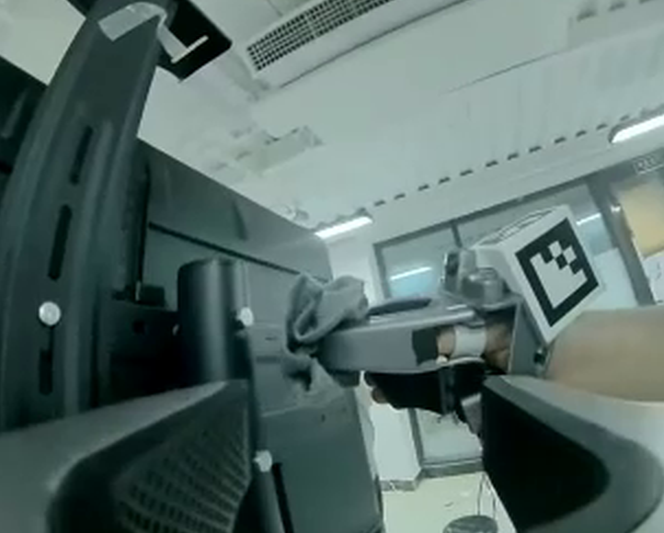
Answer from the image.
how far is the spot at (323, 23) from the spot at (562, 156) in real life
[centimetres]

~290.6 cm

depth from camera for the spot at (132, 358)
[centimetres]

~19.8 cm

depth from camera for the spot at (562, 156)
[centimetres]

~276.4 cm

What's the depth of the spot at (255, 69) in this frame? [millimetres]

~1275 mm

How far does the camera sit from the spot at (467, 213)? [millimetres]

~3542 mm

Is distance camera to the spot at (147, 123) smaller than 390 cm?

yes

